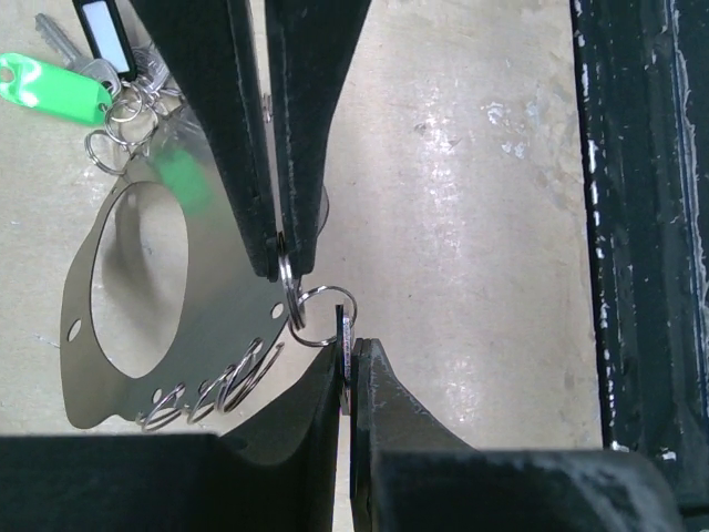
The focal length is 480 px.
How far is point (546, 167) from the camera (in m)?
0.273
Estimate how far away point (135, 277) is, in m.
0.228
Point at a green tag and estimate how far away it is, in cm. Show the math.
Location: (39, 85)
Edges: (42, 111), (57, 67)
Apparent span = sqrt((57 - 42)^2 + (111 - 67)^2) = 46 px
True span ≈ 2.1 cm
Depth = focal length * true span / apparent span = 480 * 2.1 / 46 = 21.9 cm
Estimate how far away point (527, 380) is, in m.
0.262
